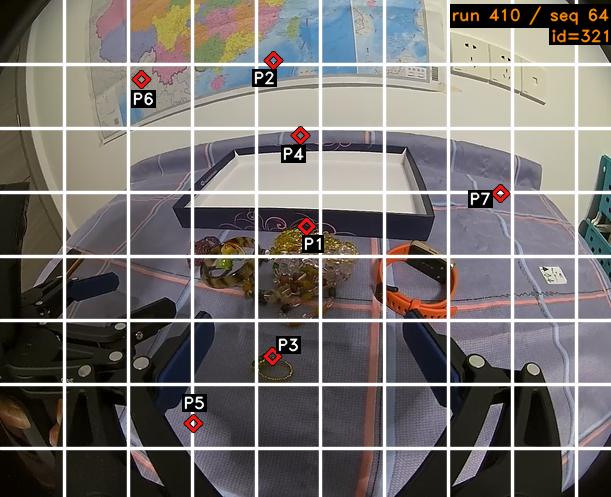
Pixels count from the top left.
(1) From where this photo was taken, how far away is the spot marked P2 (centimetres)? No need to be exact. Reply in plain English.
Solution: 34 cm, roughly.
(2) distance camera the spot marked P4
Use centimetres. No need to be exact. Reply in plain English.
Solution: Maybe 42 cm.
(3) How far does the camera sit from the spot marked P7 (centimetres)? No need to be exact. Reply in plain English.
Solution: Estimated at 27 cm.
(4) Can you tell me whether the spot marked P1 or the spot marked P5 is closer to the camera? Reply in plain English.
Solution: The spot marked P5 is nearer the lens.
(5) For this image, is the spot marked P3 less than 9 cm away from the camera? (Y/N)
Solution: N
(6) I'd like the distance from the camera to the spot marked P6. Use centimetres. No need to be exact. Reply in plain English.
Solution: Looks like 37 cm.
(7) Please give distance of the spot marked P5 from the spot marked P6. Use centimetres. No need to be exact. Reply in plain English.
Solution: That's roughly 70 cm.
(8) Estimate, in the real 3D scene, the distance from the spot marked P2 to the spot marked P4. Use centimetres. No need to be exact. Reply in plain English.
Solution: Estimated: 17 cm.
